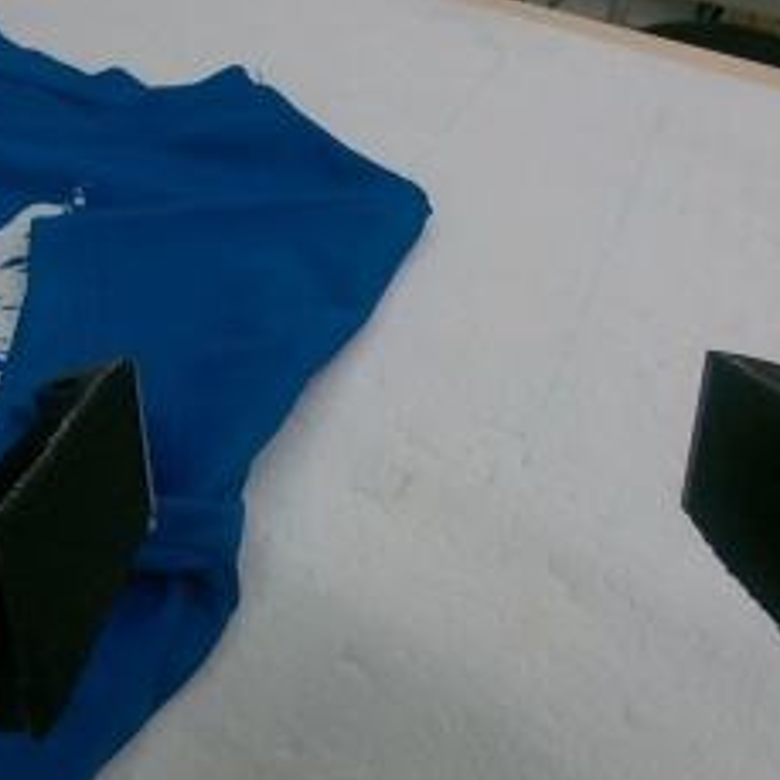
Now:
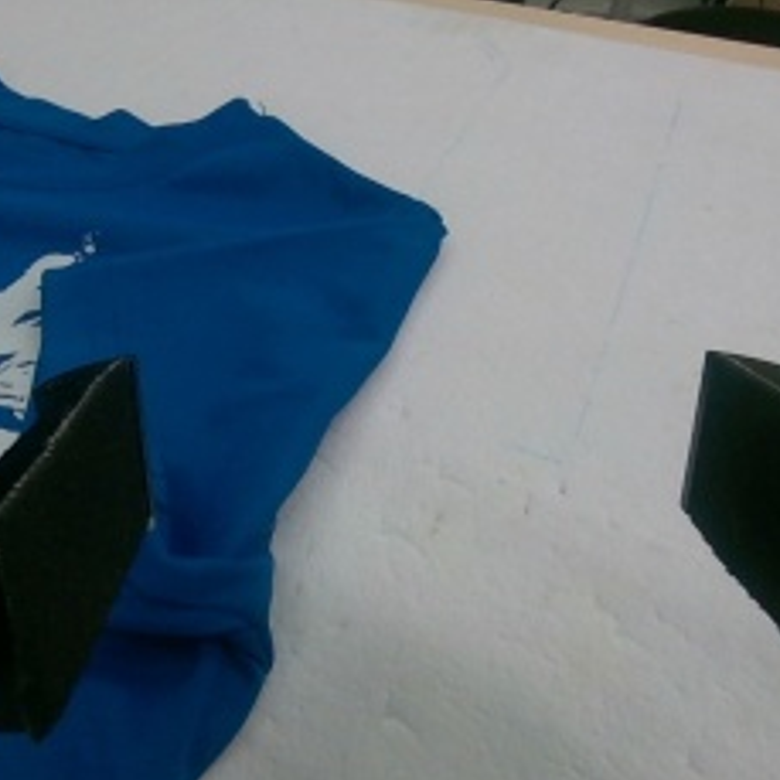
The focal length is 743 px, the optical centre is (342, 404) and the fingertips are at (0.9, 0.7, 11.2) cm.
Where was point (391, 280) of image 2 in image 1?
[374, 254]
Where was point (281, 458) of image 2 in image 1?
[256, 414]
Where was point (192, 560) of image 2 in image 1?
[167, 498]
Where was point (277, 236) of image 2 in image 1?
[266, 203]
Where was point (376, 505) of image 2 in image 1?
[346, 465]
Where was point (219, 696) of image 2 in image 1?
[185, 630]
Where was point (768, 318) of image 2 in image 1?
[731, 317]
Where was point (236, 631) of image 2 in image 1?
[205, 570]
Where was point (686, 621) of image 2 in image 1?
[632, 589]
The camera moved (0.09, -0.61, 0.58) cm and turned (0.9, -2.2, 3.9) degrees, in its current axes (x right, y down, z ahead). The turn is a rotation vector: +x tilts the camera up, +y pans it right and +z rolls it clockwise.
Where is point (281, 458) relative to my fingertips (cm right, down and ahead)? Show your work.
In image 1: (256, 414)
Lens distortion: small
Corrected for the turn = (256, 414) rotated by (-0.9, 2.2, -3.9) degrees = (286, 430)
Parallax in y = 430 − 458 = -28 px
Pixels from centre = 430 − 404 = 26 px
Depth = (focal length × move down − pixels from centre × move ahead) ÷ parallax = (743 × (-0.61) − 26 × 0.58) ÷ (-28) = (-453.23 − 15.08) ÷ (-28) = -468.31 ÷ (-28) = 16.7 cm
Right of the camera = (x − centre x) × depth ÷ focal length = (281 − 342) × 16.7 ÷ 743 = -1.4 cm
Down from the camera = (y − centre y) × depth ÷ focal length = (458 − 404) × 16.7 ÷ 743 = 1.2 cm
Offset = (right, down, depth) − fingertips = (-1.4, 1.2, 16.7) − (0.9, 0.7, 11.2) = (-2.3, 0.5, 5.5) cm
Would the fingertips close on that exact spot? no
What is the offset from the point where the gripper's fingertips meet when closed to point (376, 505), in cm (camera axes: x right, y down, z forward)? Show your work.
In image 1: (346, 465)
Lens distortion: small
Corrected for the turn = (346, 465) rotated by (-0.9, 2.2, -3.9) degrees = (379, 475)
Parallax in y = 475 − 505 = -30 px
Pixels from centre = 475 − 404 = 71 px
Depth = (focal length × move down − pixels from centre × move ahead) ÷ parallax = (743 × (-0.61) − 71 × 0.58) ÷ (-30) = (-453.23 − 41.18) ÷ (-30) = -494.41 ÷ (-30) = 16.5 cm
Right of the camera = (x − centre x) × depth ÷ focal length = (376 − 342) × 16.5 ÷ 743 = 0.8 cm
Down from the camera = (y − centre y) × depth ÷ focal length = (505 − 404) × 16.5 ÷ 743 = 2.2 cm
Offset = (right, down, depth) − fingertips = (0.8, 2.2, 16.5) − (0.9, 0.7, 11.2) = (-0.1, 1.5, 5.3) cm
Would the fingertips close on that exact spot? no
